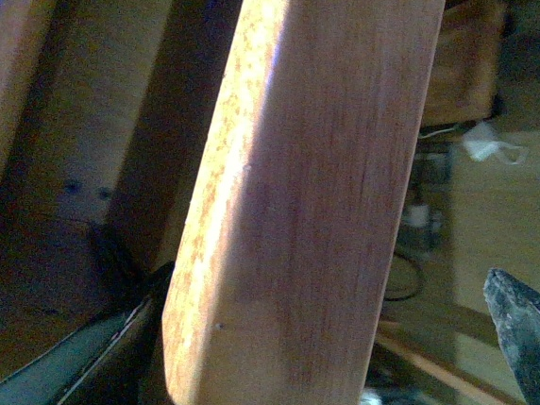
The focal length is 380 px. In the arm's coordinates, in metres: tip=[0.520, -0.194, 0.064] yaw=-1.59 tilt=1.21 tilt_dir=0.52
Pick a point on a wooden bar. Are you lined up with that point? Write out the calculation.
Wooden bar: pixel (312, 157)
Going straight down, the gripper lands at: (334, 280)
Gap right in the image ≈ 0.028 m, ignoring height (the point only appears left of the landing spot because of the viewpoint)
Gap up in the image ≈ 0.016 m
Image right, in the arm's axes = (cos(yaw), sin(yaw)) = (cos(-1.59), sin(-1.59)) = (-0.019, -1.000)
Image up, in the arm's axes = (-sin(yaw), cos(yaw)) = (1.000, -0.019)
Move = gap right × image right + gap up × image up = 0.028 × (-0.019, -1.000) + 0.016 × (1.000, -0.019) = (0.015, -0.028) m
New position = tip + move = (0.520, -0.194) + (0.015, -0.028) = (0.535, -0.222) m
Length of the move = √(0.015² + (-0.028)²) = 0.032 m
Lined up (within 0.02 m)? 0.032 ≥ 0.02, so no
